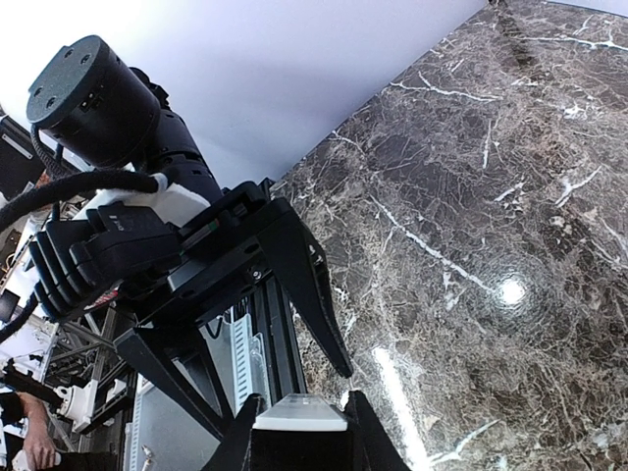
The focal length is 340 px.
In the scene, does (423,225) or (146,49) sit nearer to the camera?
(423,225)

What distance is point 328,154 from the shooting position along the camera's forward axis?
0.65m

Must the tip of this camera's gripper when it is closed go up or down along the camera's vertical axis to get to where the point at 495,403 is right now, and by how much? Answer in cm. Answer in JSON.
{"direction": "down", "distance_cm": 8.6}

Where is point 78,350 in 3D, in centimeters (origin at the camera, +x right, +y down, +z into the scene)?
(-213.8, 108.0, 256.8)

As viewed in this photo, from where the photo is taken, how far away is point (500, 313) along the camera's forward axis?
265 mm

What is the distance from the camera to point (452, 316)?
0.30m

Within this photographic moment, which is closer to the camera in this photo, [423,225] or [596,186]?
[596,186]

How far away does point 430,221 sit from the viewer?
0.38 meters

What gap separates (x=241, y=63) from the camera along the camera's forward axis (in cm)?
61.2

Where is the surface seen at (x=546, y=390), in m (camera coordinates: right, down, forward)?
(0.191, 0.121, 0.199)

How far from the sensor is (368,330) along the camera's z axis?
361 millimetres

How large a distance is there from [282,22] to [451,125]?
391 millimetres

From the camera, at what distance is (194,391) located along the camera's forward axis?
0.15 metres

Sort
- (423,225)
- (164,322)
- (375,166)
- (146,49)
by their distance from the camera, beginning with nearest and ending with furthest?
(164,322) < (423,225) < (375,166) < (146,49)

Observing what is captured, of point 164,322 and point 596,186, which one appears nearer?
point 164,322

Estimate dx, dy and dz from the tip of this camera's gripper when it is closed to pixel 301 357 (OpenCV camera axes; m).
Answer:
(-0.004, 0.100, 0.312)

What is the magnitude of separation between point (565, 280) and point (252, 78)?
638mm

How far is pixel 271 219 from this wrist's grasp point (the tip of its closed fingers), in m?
0.08

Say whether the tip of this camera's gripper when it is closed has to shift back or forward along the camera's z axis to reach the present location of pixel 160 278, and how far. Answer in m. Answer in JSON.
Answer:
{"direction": "forward", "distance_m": 0.065}

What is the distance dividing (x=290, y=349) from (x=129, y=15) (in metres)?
0.68

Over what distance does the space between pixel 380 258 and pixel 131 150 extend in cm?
31.7

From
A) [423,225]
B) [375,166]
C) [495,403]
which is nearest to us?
[495,403]

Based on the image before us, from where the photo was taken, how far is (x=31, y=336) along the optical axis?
7.660 ft

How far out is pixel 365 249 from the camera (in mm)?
435

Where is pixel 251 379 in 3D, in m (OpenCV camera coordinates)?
(-0.075, 0.200, 0.440)

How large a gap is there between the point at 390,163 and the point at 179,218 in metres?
0.40

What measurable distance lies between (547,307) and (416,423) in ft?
0.51
